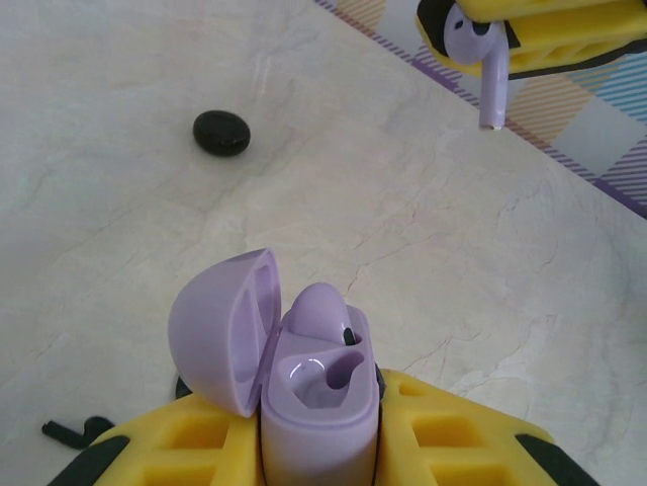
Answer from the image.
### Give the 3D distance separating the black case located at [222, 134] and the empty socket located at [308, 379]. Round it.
Roughly 30 cm in a straight line.

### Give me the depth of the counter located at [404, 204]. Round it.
About 38 cm.

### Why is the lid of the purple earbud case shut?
The lid of the purple earbud case is actually open, not shut.

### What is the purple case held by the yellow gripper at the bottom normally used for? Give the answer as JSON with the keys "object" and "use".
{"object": "earbud case", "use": "storing and charging wireless earbuds"}

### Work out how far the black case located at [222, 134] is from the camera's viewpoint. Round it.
About 33 cm.

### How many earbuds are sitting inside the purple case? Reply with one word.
One

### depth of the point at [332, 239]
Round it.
It's roughly 32 cm from the lens.

